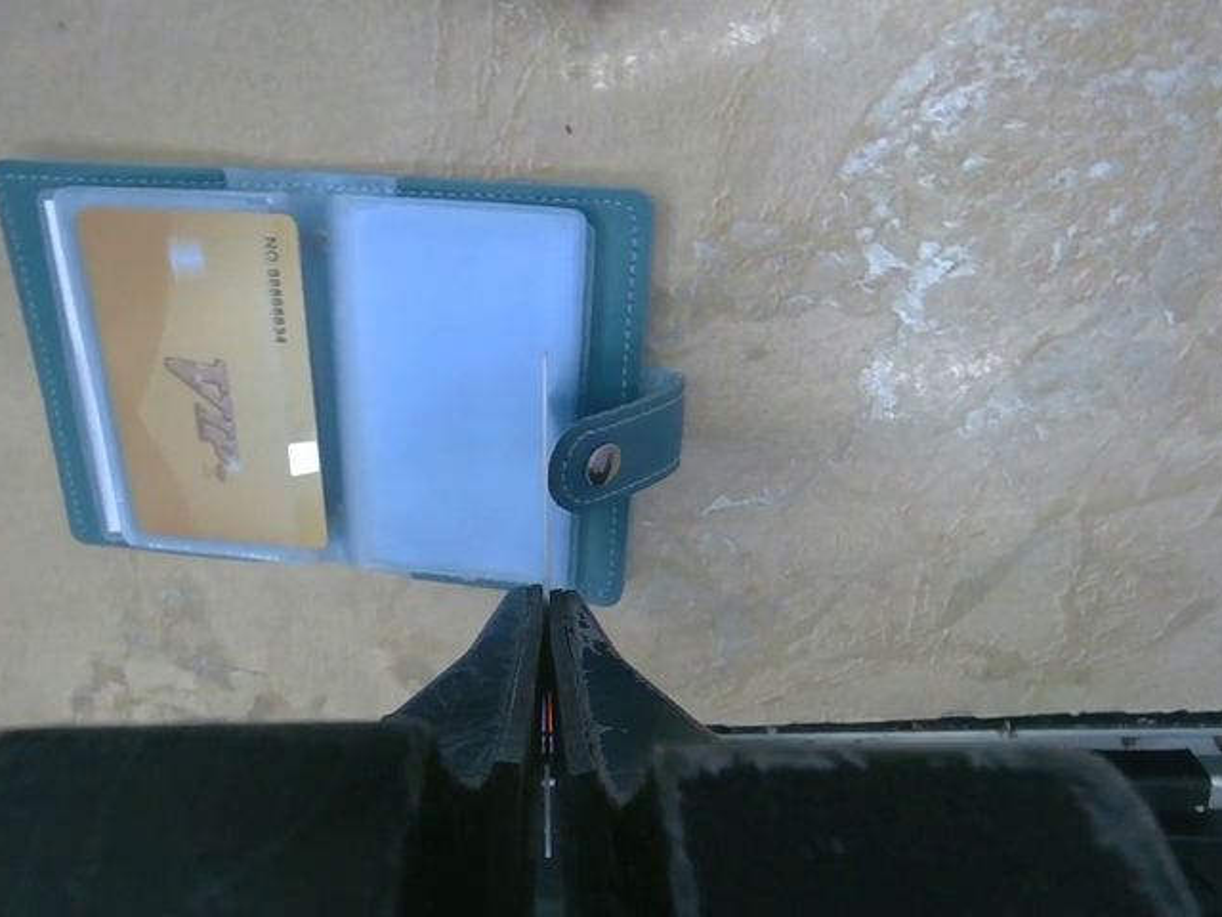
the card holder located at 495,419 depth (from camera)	19.6 cm
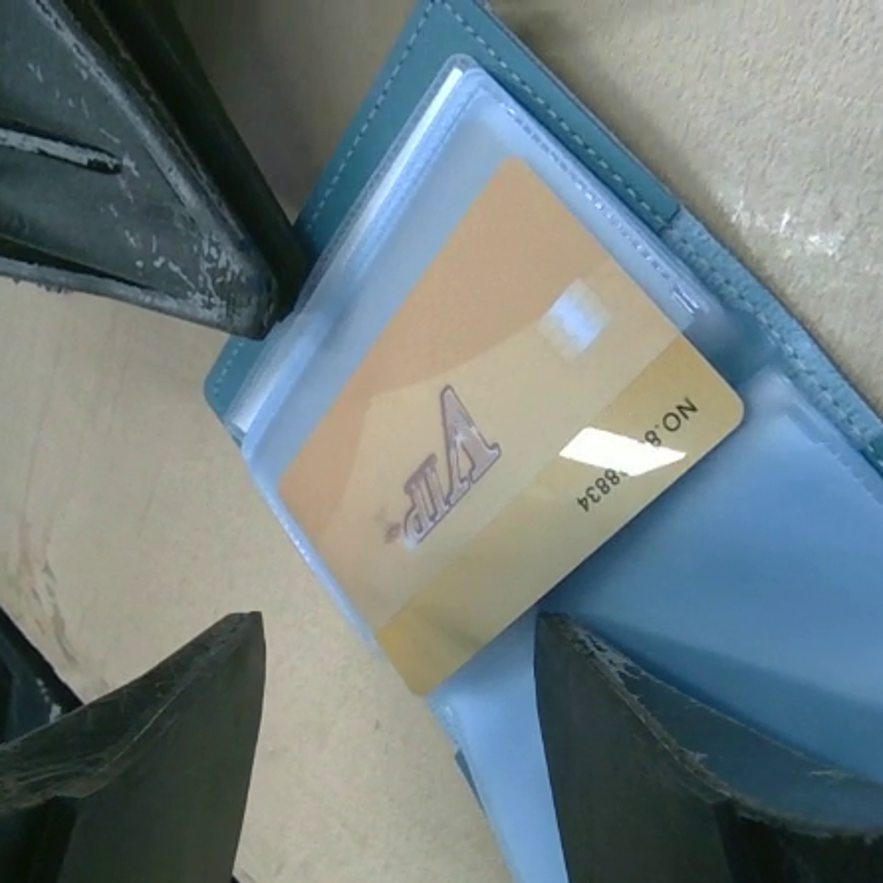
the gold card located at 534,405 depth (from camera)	13.3 cm
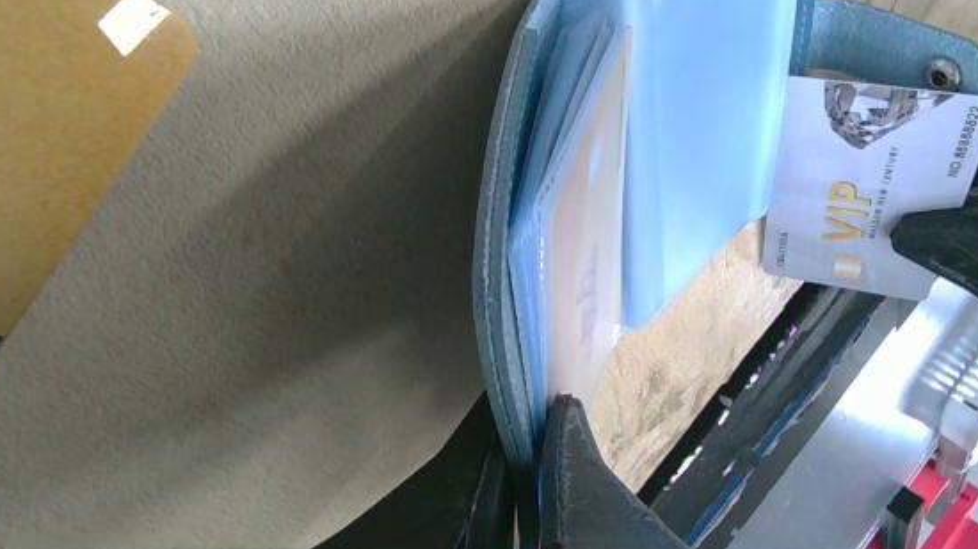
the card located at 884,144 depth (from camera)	20.5 cm
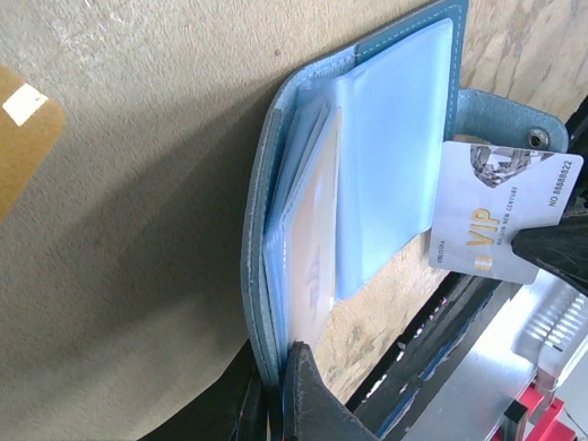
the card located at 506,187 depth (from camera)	20.6 cm
